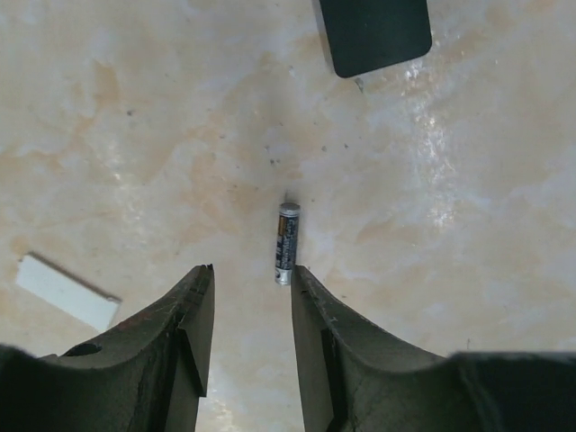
I want to know how far the spot at x=467, y=361 is from the camera. In centimeters, please. Answer in JSON.
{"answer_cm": 3.5}
Please tell me the depth of the spot at x=322, y=138 as seen from the camera. In centimeters, please. Answer in JSON.
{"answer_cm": 18.1}
Quick one: depth of the spot at x=1, y=112? In centimeters, please. Answer in JSON.
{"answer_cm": 18.7}
